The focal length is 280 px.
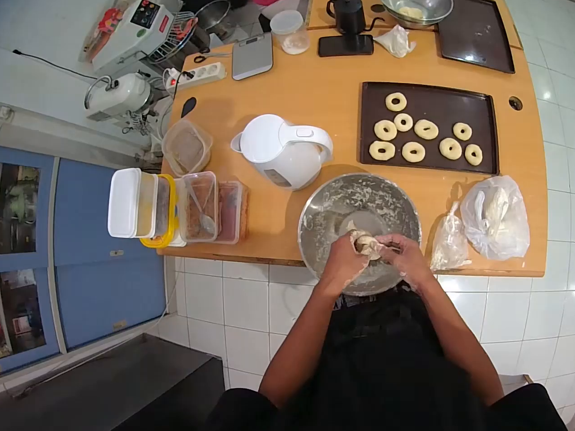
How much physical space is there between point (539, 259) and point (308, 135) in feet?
2.194

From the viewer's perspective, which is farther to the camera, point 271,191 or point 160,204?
point 271,191

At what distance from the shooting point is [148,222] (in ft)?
1.958

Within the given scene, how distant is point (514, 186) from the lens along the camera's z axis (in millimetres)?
522

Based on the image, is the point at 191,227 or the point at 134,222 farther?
the point at 191,227

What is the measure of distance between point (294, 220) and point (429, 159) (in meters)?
0.387

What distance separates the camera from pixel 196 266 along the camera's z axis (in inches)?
64.61

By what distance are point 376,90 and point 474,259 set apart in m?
0.512

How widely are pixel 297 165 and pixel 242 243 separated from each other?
0.271m

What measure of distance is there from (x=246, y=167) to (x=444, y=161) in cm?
53.7

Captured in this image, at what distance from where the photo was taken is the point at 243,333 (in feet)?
4.965

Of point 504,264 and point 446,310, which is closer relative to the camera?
point 446,310

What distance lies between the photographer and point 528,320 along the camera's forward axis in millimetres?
1005

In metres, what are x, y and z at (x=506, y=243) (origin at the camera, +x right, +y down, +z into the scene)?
(0.496, 0.052, 0.489)

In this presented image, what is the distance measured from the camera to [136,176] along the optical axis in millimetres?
545

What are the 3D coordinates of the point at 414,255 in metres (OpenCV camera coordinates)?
(0.227, 0.071, 0.457)

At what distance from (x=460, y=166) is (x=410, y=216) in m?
0.210

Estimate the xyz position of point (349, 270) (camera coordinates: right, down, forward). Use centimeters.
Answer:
(10.6, 9.4, 46.4)

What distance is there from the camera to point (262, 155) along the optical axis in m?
0.538

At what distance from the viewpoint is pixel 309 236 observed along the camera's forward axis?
650mm

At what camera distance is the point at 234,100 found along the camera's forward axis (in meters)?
0.799
